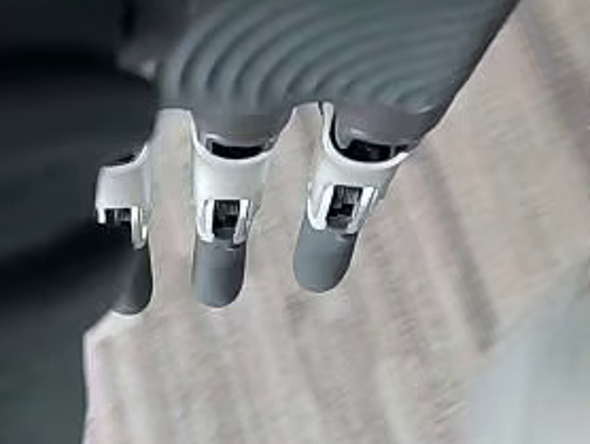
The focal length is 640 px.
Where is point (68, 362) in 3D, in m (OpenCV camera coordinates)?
(-0.024, 0.015, 0.064)

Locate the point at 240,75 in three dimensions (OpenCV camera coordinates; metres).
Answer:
(-0.007, -0.019, 0.089)

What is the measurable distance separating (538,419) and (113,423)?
1.973ft

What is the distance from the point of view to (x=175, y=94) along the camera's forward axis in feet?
0.29

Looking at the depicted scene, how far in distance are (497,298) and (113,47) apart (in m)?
0.54

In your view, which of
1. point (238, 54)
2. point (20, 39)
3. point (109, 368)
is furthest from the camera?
point (109, 368)

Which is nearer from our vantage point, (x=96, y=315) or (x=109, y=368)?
(x=96, y=315)

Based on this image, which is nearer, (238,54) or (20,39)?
(20,39)

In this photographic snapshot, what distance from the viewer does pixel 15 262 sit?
57mm

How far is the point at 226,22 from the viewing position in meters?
0.08

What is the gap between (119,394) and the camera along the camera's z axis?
0.65 m

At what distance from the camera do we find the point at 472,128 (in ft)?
1.98

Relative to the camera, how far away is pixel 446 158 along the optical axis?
23.74 inches

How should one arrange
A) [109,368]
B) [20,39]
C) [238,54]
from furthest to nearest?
[109,368]
[238,54]
[20,39]

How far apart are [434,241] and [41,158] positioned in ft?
1.81

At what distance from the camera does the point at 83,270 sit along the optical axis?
6.4cm

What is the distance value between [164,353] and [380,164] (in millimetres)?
533

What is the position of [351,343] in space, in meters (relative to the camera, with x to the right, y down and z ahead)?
(0.050, 0.109, 0.589)

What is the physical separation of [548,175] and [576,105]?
0.06 metres

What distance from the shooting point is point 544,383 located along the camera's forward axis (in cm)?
12.1

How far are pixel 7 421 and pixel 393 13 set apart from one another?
0.214 feet

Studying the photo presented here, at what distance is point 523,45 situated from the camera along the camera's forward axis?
1.995ft
